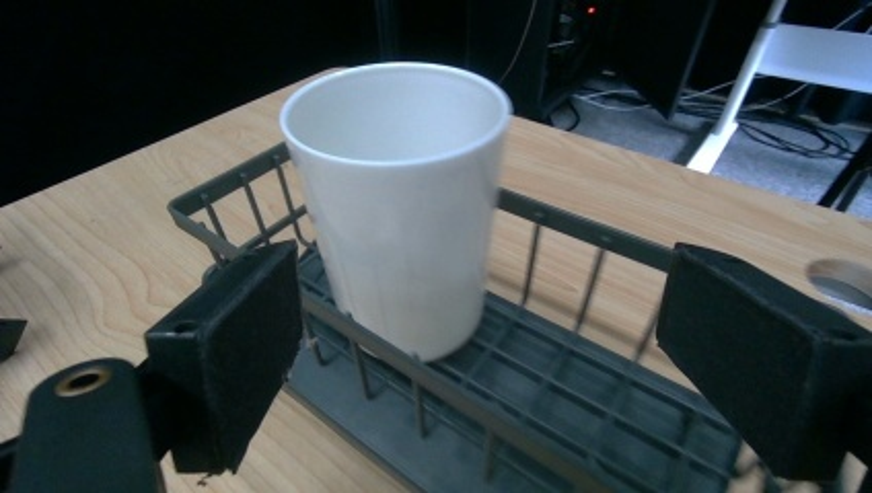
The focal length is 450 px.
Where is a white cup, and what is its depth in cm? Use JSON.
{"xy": [397, 194], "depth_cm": 12.6}
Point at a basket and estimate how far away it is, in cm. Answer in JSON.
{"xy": [574, 348], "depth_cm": 19.9}
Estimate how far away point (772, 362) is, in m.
0.068
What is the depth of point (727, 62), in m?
1.738
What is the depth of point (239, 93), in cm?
103.3
